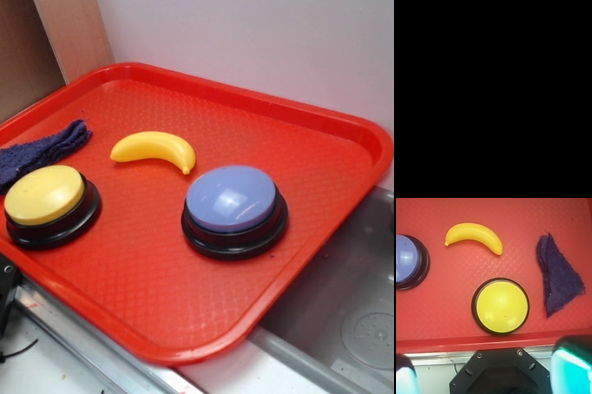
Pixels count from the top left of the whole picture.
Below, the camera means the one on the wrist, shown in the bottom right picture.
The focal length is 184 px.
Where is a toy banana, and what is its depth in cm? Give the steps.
Pixel: (474, 236)
Edge pixels: (448, 232), (501, 241)
Apparent size = sqrt((501 - 448)^2 + (241 - 232)^2) = 54 px
Physical size ≈ 8.1 cm
Distance from the camera = focal length * physical size / apparent size = 184 * 8.1 / 54 = 27.6 cm
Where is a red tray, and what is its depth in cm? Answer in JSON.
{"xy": [457, 202], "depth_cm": 29.4}
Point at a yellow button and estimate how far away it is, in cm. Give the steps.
Pixel: (500, 306)
Edge pixels: (486, 281), (514, 330)
Apparent size = sqrt((514 - 486)^2 + (330 - 281)^2) = 56 px
Physical size ≈ 8.0 cm
Distance from the camera = focal length * physical size / apparent size = 184 * 8.0 / 56 = 26.3 cm
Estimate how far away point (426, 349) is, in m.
0.27
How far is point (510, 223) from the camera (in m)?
0.29
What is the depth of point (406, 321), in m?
0.28
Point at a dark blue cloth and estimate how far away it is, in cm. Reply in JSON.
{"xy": [558, 276], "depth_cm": 27.5}
